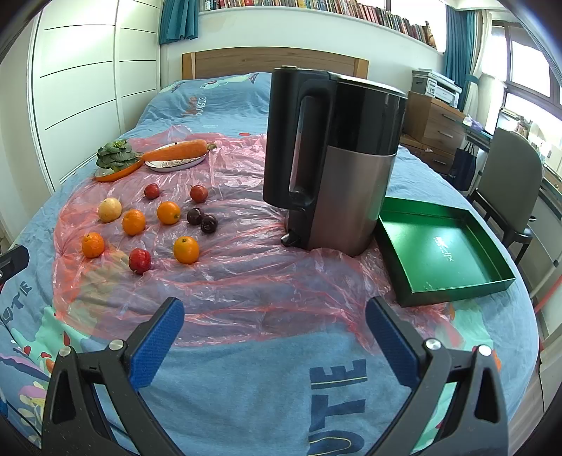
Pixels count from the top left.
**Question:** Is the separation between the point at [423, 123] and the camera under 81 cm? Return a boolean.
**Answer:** False

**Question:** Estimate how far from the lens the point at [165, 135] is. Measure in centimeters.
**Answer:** About 61.5 cm from the camera.

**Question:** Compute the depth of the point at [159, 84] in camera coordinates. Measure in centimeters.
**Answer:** Its depth is about 141.3 cm.

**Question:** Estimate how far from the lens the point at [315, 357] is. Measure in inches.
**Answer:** It's about 7.4 in away.

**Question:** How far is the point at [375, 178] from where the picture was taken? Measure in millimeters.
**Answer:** The depth is 225 mm.

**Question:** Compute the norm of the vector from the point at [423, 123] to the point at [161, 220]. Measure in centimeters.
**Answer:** It comes to 189.8 cm.

